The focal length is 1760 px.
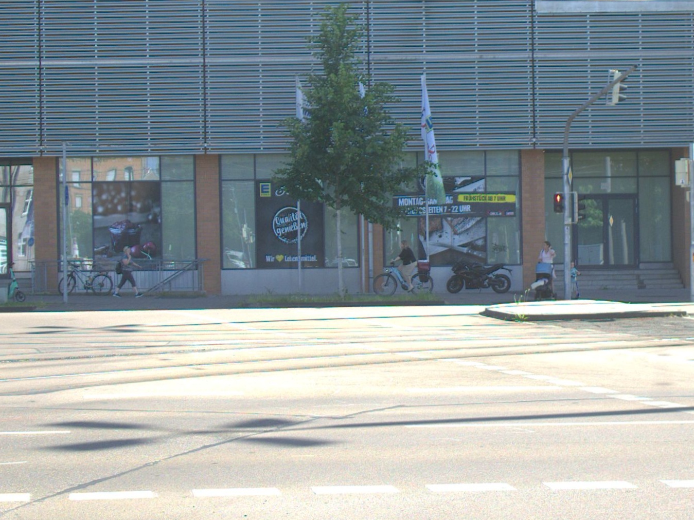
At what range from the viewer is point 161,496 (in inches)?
392

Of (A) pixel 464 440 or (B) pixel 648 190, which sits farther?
(B) pixel 648 190

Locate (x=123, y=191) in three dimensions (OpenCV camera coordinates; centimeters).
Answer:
(-738, -224, 5820)

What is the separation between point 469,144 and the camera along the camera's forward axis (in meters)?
57.5

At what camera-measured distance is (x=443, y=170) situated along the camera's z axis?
165ft

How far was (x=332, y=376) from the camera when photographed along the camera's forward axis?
18.1 metres

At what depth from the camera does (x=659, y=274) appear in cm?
5869

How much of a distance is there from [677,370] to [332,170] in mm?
30289

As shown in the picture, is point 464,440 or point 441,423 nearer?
point 464,440

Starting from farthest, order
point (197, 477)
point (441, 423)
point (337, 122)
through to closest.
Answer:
point (337, 122), point (441, 423), point (197, 477)

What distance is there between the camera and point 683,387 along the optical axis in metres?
16.8

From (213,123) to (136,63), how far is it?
3.18m

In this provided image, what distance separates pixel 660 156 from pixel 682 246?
3155mm

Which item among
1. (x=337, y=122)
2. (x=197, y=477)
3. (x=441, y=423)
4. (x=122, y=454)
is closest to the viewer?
(x=197, y=477)

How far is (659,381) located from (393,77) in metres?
40.9

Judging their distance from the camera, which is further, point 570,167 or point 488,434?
point 570,167

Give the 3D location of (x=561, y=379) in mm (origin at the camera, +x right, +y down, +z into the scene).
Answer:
(2141, 1190, 17624)

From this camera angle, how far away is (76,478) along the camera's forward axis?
1079cm

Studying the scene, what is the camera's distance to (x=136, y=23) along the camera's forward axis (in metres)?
57.5

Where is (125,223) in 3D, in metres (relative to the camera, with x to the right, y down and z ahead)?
(-7.32, -1.20, 58.19)

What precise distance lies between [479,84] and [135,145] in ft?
37.4

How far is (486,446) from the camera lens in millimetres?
12107

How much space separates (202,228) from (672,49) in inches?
648
